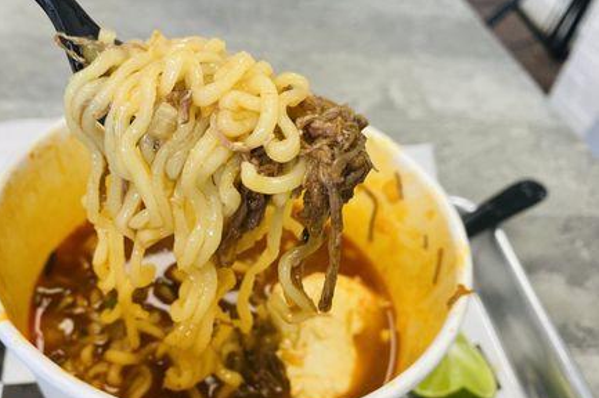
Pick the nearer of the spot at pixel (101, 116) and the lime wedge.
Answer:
The spot at pixel (101, 116) is nearer.
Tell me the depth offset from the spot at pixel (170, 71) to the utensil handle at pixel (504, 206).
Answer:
By about 8.6 cm.
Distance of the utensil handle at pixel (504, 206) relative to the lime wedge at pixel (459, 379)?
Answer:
Just about 7.1 cm.
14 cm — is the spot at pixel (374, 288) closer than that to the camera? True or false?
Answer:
false
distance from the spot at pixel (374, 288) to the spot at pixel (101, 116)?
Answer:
Around 11.3 cm, point to point.
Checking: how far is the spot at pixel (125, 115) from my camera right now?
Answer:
22.8 cm.
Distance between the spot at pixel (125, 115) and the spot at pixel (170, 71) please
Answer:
Just about 1.7 cm.
